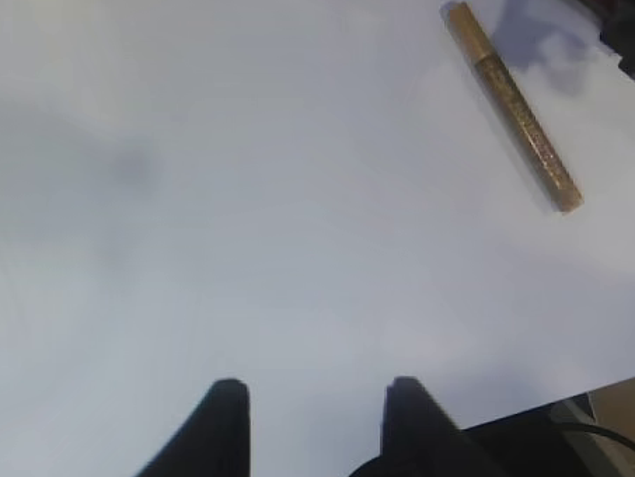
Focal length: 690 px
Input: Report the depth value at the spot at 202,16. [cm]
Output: 37.1 centimeters
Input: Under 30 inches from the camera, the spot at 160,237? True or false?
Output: true
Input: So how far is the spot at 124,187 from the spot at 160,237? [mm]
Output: 33 millimeters
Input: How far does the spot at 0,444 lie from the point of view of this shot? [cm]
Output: 35.5 centimeters
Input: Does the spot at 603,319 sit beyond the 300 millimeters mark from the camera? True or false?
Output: true
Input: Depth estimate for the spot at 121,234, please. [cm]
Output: 36.4 centimeters
